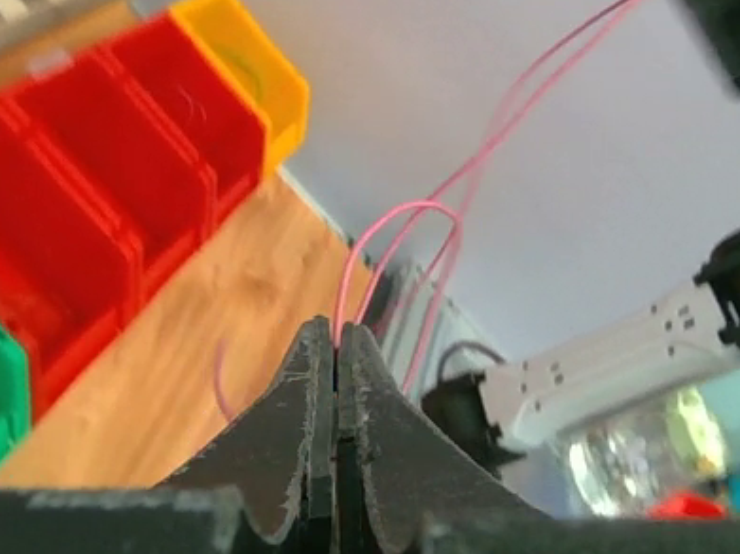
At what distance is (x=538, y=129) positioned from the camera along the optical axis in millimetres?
880

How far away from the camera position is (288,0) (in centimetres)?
85.9

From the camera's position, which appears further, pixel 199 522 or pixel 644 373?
pixel 644 373

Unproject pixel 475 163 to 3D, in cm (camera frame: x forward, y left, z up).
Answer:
(91.9, -11.7, 12.8)

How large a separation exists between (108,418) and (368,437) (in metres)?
0.522

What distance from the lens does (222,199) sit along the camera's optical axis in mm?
705

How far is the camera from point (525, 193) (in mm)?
926

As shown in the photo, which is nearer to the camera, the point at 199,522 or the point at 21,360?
the point at 199,522

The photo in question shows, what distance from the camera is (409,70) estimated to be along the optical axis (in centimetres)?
87.4

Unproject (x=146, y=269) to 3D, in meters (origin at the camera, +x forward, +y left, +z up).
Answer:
(0.610, 0.168, 0.006)

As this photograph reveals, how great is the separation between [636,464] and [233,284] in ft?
1.881

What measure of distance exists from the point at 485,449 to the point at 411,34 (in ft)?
1.430

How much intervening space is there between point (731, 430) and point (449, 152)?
3.308 meters

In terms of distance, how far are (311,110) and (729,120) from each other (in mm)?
441

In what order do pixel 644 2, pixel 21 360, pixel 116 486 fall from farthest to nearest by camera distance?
1. pixel 644 2
2. pixel 116 486
3. pixel 21 360

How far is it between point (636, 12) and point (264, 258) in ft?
1.422

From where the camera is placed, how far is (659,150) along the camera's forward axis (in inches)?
33.99

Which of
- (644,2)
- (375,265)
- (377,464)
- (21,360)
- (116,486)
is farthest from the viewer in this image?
(375,265)

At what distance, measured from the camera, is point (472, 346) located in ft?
3.247

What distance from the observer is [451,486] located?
7.8 centimetres

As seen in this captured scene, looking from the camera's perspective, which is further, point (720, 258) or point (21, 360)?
point (720, 258)

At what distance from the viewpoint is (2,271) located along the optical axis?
559mm

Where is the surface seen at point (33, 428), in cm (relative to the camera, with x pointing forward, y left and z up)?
(49.1, 20.4, -9.1)
